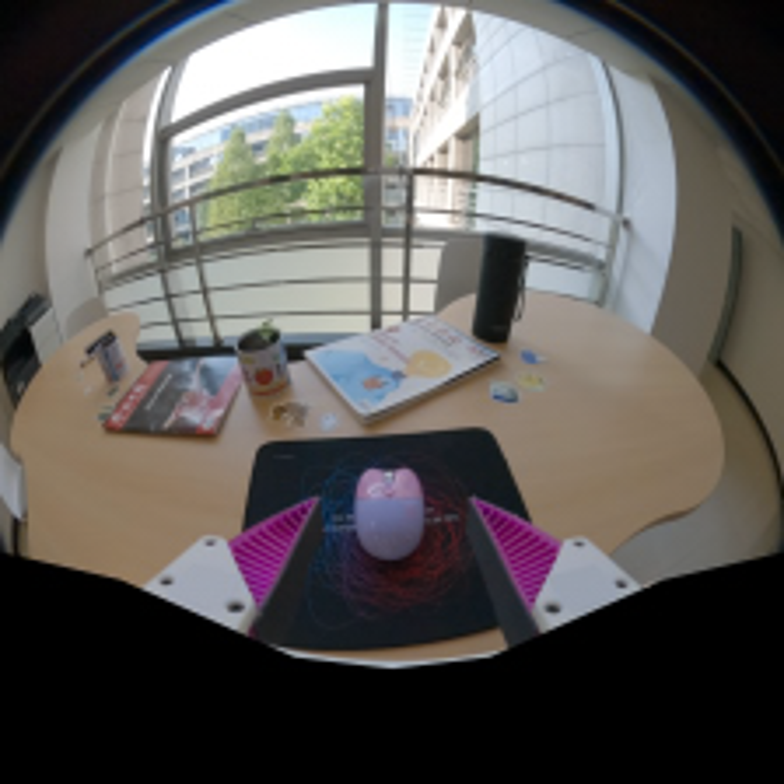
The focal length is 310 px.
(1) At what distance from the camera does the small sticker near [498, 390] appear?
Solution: Close to 46.1 centimeters.
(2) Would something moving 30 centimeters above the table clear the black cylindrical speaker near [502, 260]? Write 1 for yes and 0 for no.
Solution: 1
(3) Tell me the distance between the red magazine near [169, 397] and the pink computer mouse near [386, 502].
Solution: Roughly 42.2 centimeters.
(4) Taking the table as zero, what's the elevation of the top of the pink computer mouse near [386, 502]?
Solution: It reaches 4.6 centimeters.
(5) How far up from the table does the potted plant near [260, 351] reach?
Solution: Its top is 9.1 centimeters up.
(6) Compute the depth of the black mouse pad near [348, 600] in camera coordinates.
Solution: 21.9 centimeters or so.
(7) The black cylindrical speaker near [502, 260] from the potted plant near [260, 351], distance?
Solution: approx 42.8 centimeters
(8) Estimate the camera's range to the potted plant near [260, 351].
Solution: I'd say 38.9 centimeters.
